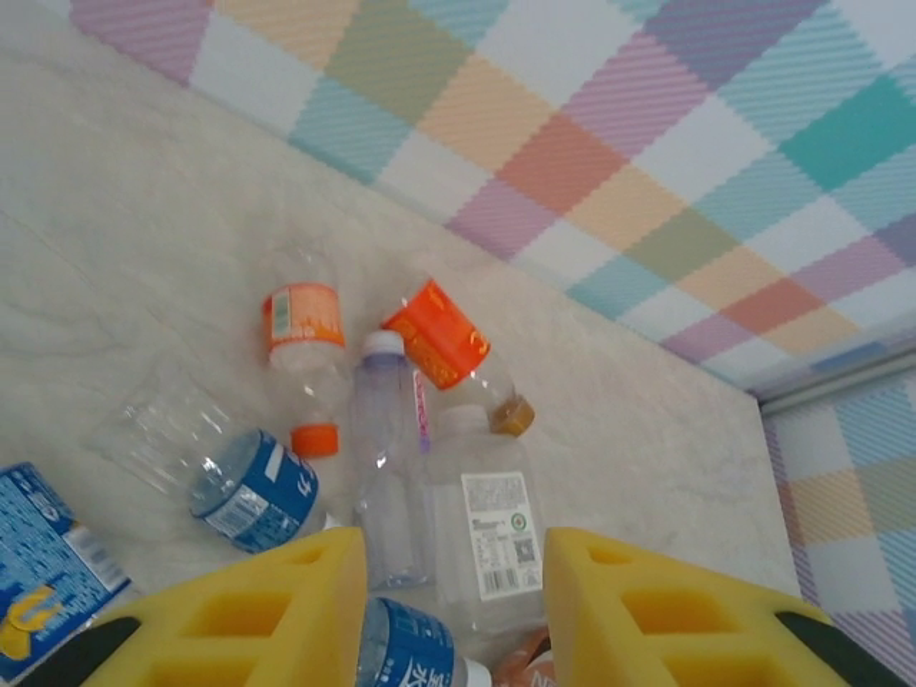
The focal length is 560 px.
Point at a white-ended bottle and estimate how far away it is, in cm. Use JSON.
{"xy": [481, 490], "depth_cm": 40.5}
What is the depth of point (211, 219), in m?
0.427
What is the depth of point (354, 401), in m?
0.397
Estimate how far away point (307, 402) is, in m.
0.368
